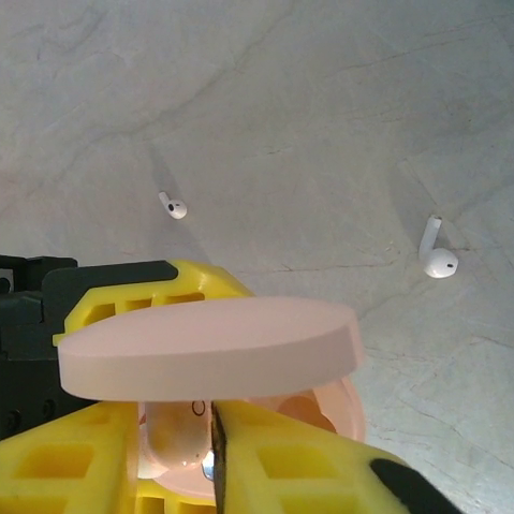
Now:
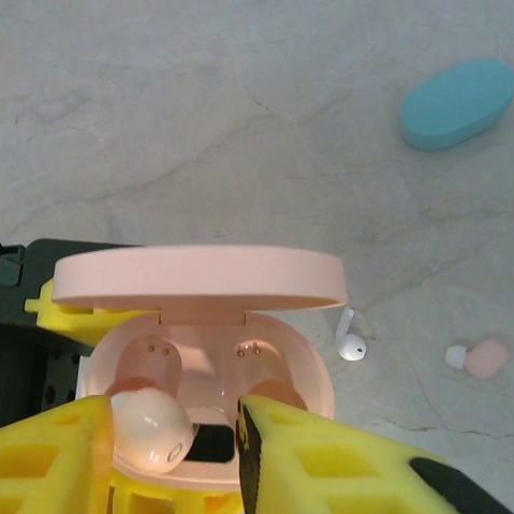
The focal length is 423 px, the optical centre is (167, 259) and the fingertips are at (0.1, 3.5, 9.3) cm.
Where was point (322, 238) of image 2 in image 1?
[396, 137]
